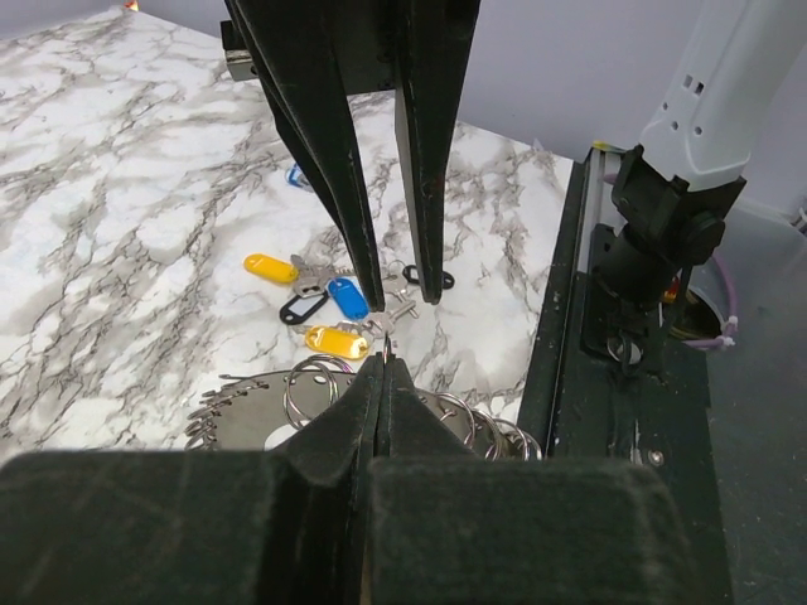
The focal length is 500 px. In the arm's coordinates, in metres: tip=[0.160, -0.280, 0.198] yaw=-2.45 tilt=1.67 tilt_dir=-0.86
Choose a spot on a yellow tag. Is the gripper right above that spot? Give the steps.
Yellow tag: pixel (272, 270)
Where the gripper would land: (338, 569)
Gap right in the image ≈ -0.079 m
Gap up in the image ≈ 0.225 m
Image right, in the arm's axes = (cos(yaw), sin(yaw)) = (cos(-2.45), sin(-2.45)) = (-0.770, -0.638)
Image up, in the arm's axes = (-sin(yaw), cos(yaw)) = (0.638, -0.770)
Move = gap right × image right + gap up × image up = -0.079 × (-0.770, -0.638) + 0.225 × (0.638, -0.770) = (0.204, -0.123) m
Goal = tip + move = (0.160, -0.280) + (0.204, -0.123) = (0.364, -0.403) m
Distance to move = √(0.204² + (-0.123)²) = 0.238 m
Lined up (within 0.02 m)? 0.238 ≥ 0.02, so no
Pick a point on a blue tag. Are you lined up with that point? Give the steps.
Blue tag: pixel (343, 290)
Where the gripper would land: (338, 569)
Gap right in the image ≈ -0.019 m
Gap up in the image ≈ 0.214 m
Image right, in the arm's axes = (cos(yaw), sin(yaw)) = (cos(-2.45), sin(-2.45)) = (-0.770, -0.638)
Image up, in the arm's axes = (-sin(yaw), cos(yaw)) = (0.638, -0.770)
Move = gap right × image right + gap up × image up = -0.019 × (-0.770, -0.638) + 0.214 × (0.638, -0.770) = (0.151, -0.153) m
Goal = tip + move = (0.160, -0.280) + (0.151, -0.153) = (0.311, -0.433) m
Distance to move = √(0.151² + (-0.153)²) = 0.215 m
Lined up (within 0.02 m)? 0.215 ≥ 0.02, so no
